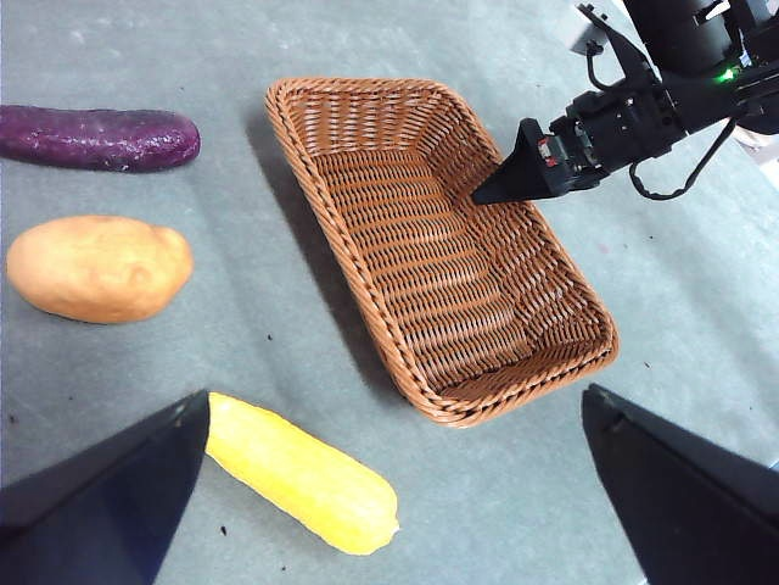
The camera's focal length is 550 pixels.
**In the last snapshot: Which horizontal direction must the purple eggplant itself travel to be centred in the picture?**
right

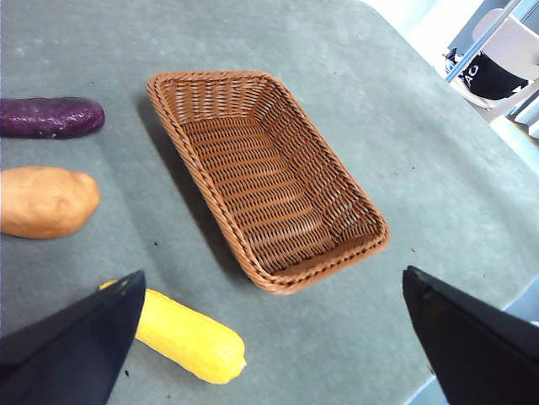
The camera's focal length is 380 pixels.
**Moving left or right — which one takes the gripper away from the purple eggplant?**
right

